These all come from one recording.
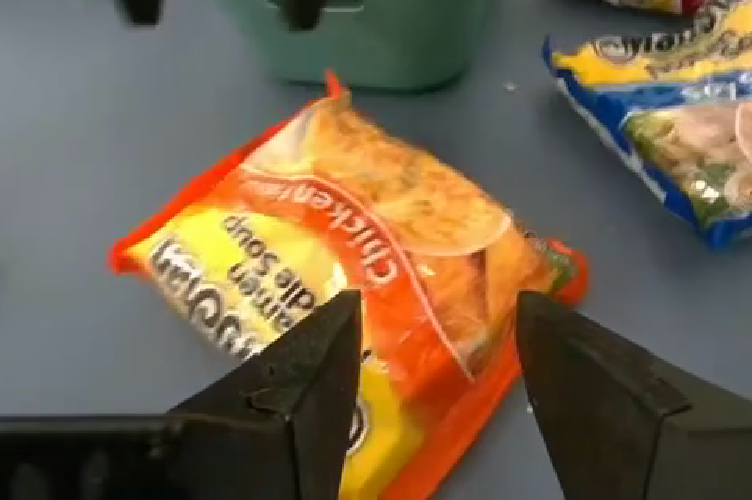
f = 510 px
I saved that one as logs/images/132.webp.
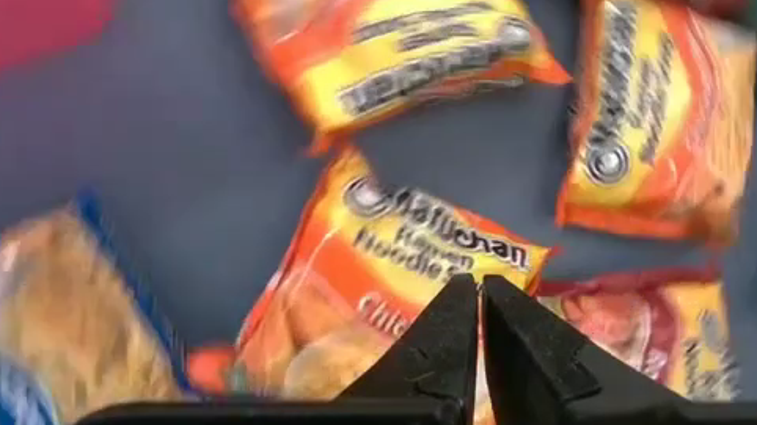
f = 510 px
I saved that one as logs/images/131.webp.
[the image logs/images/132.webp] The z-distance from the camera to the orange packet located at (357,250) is 160mm.
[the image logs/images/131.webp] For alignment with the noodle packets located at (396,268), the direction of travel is left.
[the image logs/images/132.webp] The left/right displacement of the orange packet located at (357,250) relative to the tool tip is 22mm left.
